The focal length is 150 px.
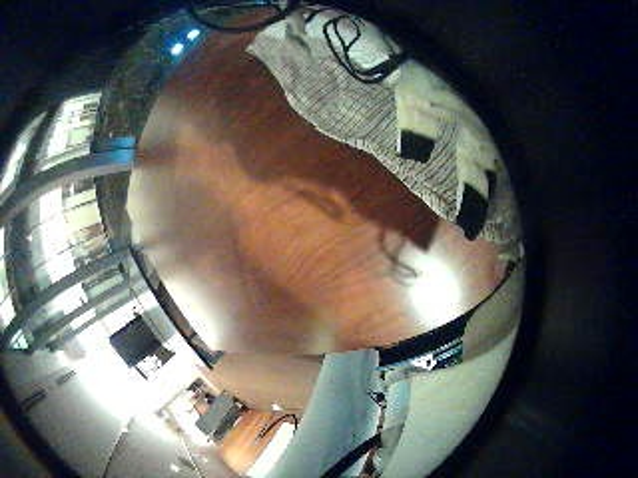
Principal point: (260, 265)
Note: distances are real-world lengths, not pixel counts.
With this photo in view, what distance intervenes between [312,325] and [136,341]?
17.415 feet

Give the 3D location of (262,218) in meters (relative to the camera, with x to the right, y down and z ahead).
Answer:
(0.003, -0.055, 0.169)

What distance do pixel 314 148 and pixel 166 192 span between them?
0.891 ft

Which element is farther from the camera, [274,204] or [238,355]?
[238,355]

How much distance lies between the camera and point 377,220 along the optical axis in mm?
108

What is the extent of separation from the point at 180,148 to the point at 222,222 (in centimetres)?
15.3

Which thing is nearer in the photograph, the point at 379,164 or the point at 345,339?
the point at 379,164

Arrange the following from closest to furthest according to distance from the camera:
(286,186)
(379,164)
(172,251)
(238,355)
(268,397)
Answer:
(379,164) → (286,186) → (172,251) → (238,355) → (268,397)

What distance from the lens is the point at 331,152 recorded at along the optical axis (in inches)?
4.11

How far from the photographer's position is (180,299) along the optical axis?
40.7 centimetres

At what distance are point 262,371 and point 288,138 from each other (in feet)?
8.525

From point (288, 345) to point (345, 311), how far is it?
12.8 cm

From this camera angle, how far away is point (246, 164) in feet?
0.492

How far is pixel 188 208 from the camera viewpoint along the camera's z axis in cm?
22.9

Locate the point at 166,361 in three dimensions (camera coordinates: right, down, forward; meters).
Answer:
(-3.623, 3.784, 4.579)

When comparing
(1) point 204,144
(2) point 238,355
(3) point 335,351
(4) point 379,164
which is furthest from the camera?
(2) point 238,355

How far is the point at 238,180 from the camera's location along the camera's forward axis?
163 mm

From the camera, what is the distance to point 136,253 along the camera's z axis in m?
0.665

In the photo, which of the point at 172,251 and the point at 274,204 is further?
the point at 172,251

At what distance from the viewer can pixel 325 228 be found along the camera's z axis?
5.39 inches

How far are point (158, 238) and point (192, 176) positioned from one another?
21.8 cm

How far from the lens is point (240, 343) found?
1.067ft

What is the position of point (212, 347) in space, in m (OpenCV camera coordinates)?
(-0.156, 0.275, 0.445)
